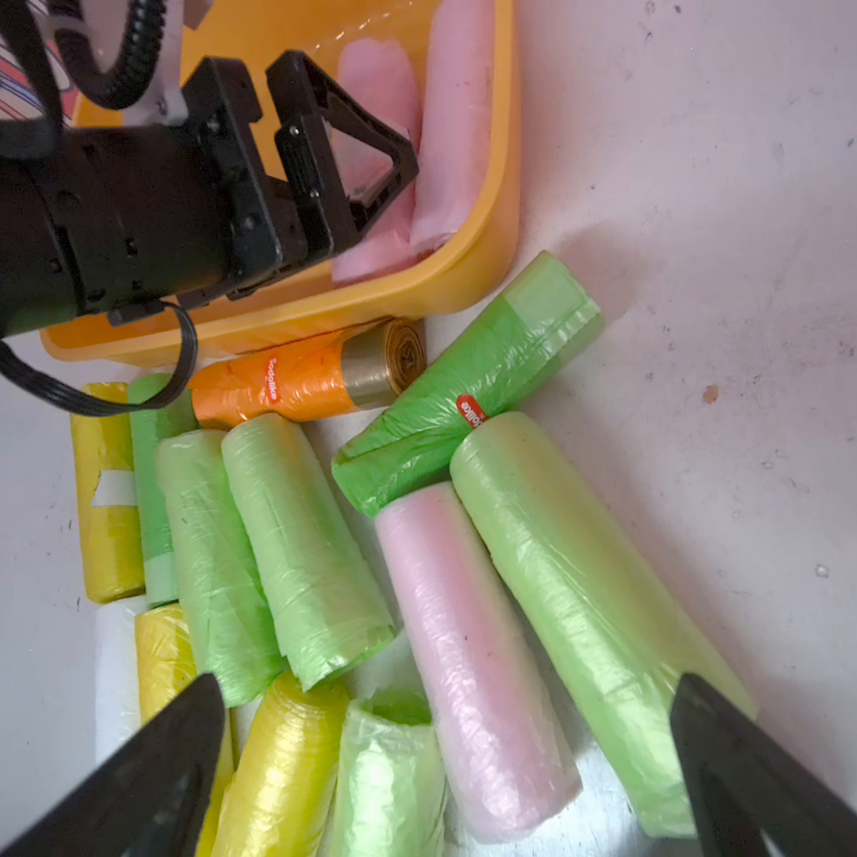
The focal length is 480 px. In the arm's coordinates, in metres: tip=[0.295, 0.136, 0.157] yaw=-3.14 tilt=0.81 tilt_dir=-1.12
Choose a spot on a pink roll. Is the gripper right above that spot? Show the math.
Pink roll: pixel (465, 630)
Going straight down, the gripper lands at: (561, 632)
Gap right in the image ≈ -0.040 m
Gap up in the image ≈ -0.002 m
Image right, in the arm's axes = (cos(yaw), sin(yaw)) = (cos(-3.14), sin(-3.14)) = (-1.000, -0.002)
Image up, in the arm's axes = (-sin(yaw), cos(yaw)) = (0.002, -1.000)
Move = gap right · image right + gap up · image up = -0.040 · (-1.000, -0.002) + (-0.002) · (0.002, -1.000) = (0.040, 0.002) m
Target = tip + move = (0.295, 0.136) + (0.040, 0.002) = (0.335, 0.138) m
Length of the move = √(0.040² + 0.002²) = 0.040 m
Lined up (within 0.02 m)? 0.040 ≥ 0.02, so no
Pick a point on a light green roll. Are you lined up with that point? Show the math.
Light green roll: pixel (585, 585)
Going straight down, the gripper lands at: (561, 632)
Gap right in the image ≈ 0.010 m
Gap up in the image ≈ 0.016 m
Image right, in the arm's axes = (cos(yaw), sin(yaw)) = (cos(-3.14), sin(-3.14)) = (-1.000, -0.002)
Image up, in the arm's axes = (-sin(yaw), cos(yaw)) = (0.002, -1.000)
Move = gap right · image right + gap up · image up = 0.010 · (-1.000, -0.002) + 0.016 · (0.002, -1.000) = (-0.010, -0.016) m
Target = tip + move = (0.295, 0.136) + (-0.010, -0.016) = (0.285, 0.120) m
Length of the move = √((-0.010)² + (-0.016)²) = 0.019 m
Lined up (within 0.02 m)? 0.019 < 0.02, so yes
